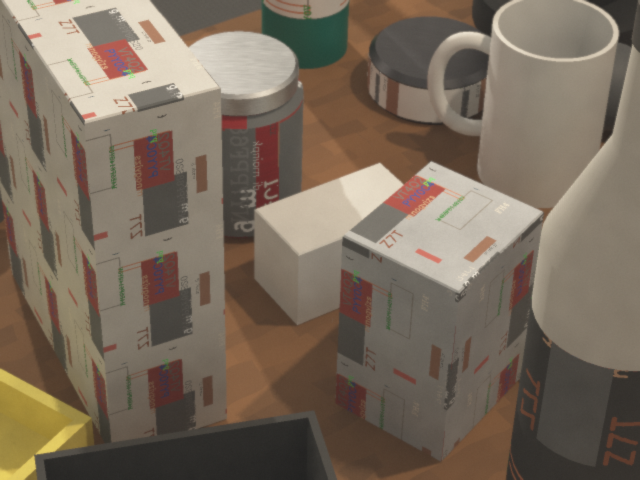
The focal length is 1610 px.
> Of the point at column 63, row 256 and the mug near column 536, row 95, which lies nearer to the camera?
the point at column 63, row 256
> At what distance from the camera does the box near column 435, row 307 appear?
76.0 cm
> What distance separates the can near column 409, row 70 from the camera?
103.2 cm
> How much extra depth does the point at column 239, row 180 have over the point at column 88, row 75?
20.9 cm
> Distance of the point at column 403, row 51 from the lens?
104.9 cm
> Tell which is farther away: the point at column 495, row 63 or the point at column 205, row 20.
the point at column 205, row 20
